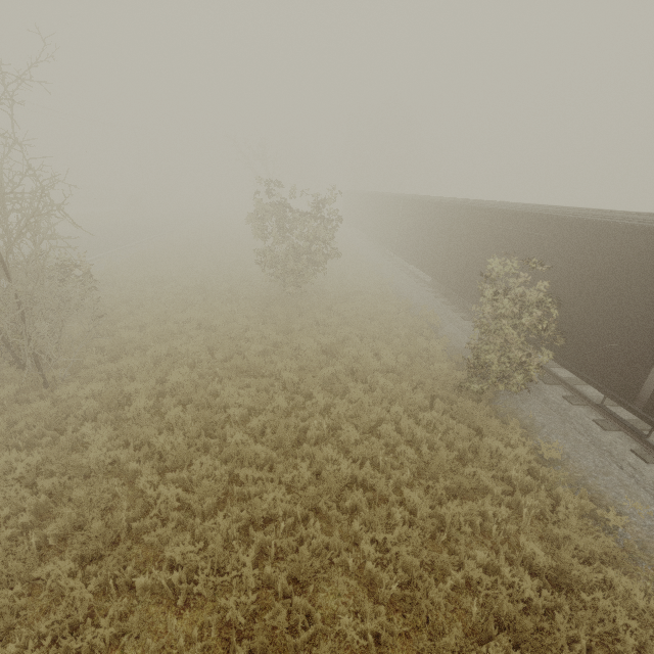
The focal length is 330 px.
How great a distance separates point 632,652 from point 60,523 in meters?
8.51

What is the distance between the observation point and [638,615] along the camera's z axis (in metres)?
5.04

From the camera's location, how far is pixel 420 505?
6207 mm

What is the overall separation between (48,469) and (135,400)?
2.27 m

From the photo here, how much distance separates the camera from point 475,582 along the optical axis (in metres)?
5.10

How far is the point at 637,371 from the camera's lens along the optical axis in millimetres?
6914

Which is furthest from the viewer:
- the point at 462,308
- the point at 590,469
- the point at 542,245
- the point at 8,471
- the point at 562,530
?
the point at 462,308

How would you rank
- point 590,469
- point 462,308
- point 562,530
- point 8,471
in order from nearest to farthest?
point 562,530
point 8,471
point 590,469
point 462,308

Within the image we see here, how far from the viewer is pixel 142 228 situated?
3272 cm

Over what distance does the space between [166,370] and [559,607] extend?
10404 mm

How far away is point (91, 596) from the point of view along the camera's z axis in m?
4.17

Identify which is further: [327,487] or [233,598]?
[327,487]

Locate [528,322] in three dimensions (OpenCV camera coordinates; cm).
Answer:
(478, -11, 775)

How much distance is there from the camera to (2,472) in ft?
20.3

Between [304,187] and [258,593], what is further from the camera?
[304,187]

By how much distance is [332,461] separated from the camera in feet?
21.4

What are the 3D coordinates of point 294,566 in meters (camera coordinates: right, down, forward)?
(-0.49, 3.65, 4.98)

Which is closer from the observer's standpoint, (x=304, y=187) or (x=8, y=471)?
(x=8, y=471)

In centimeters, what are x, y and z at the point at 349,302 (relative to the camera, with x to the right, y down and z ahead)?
(116, -121, 1650)

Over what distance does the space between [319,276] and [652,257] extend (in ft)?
55.9

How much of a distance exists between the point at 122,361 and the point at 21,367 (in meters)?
2.23

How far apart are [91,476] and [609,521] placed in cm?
974
